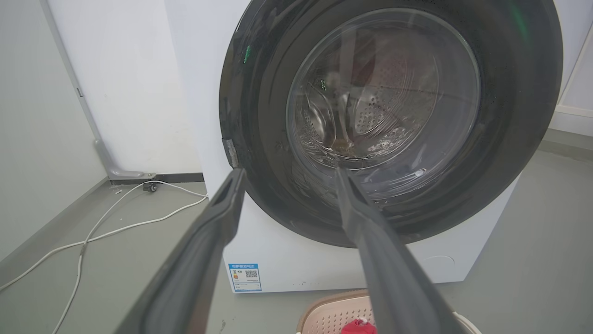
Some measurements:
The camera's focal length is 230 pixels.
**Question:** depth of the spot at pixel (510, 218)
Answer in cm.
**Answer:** 79.8

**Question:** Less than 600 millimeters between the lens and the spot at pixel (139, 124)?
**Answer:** No.

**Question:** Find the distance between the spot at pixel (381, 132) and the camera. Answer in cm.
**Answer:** 44.0

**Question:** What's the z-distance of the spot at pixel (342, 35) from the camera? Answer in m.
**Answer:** 0.319

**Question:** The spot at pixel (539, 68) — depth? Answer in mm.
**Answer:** 296

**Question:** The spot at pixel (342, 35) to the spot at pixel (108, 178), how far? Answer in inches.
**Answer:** 49.9

